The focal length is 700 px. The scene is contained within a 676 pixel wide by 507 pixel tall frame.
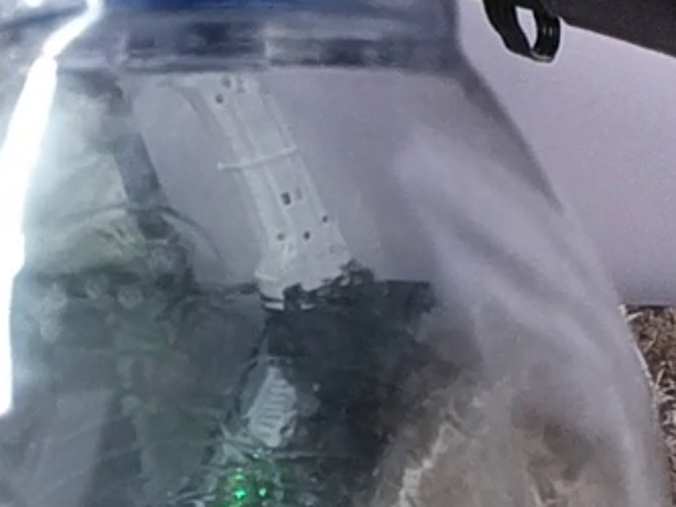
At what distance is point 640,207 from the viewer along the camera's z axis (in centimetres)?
61.4

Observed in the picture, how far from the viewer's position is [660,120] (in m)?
0.570

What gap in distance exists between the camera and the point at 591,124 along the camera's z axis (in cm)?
59.0

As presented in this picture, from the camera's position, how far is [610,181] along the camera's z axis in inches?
23.99

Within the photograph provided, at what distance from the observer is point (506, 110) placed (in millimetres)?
605

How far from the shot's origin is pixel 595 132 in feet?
1.943

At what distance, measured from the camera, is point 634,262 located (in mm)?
641
